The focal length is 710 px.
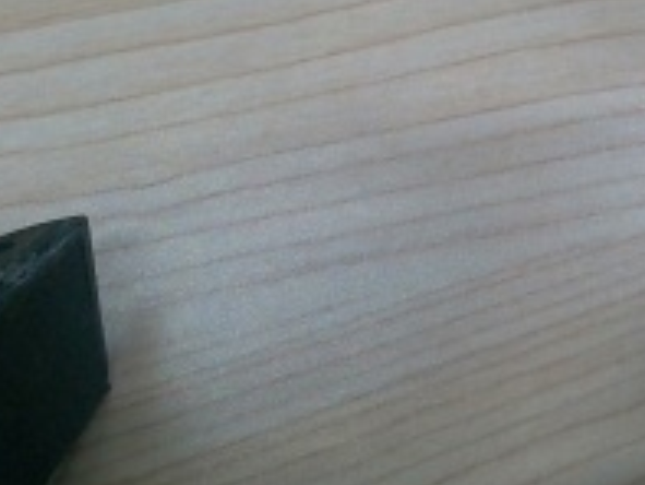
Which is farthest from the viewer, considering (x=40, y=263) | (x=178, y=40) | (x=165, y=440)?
(x=178, y=40)

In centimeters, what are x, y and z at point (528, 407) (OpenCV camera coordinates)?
(2.8, 2.2, 9.5)

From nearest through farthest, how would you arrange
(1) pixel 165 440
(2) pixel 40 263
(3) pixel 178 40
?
(2) pixel 40 263 < (1) pixel 165 440 < (3) pixel 178 40

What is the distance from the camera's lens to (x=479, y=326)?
10.0cm

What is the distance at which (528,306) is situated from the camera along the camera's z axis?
10.0 centimetres

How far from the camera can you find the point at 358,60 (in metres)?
0.118

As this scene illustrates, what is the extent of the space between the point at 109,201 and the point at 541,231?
0.215 feet

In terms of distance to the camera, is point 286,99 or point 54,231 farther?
point 286,99

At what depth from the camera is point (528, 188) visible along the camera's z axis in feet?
0.351

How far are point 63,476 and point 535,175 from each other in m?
0.079

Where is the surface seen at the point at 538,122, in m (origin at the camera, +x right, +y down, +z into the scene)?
(0.035, -0.019, 0.111)

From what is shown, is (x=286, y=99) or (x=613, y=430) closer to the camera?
(x=613, y=430)

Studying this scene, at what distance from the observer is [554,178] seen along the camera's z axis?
10.7 cm

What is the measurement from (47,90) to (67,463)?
0.060 meters

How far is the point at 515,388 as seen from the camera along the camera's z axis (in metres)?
0.096

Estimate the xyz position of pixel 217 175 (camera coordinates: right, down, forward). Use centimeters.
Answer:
(-1.6, -1.0, 11.1)

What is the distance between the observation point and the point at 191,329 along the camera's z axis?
0.102m

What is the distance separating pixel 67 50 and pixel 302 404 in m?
0.072

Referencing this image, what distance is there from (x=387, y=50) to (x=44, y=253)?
6.7 cm

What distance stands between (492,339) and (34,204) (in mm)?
72

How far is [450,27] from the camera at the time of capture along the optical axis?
0.392 ft

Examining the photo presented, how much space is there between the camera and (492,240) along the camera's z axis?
0.104 meters
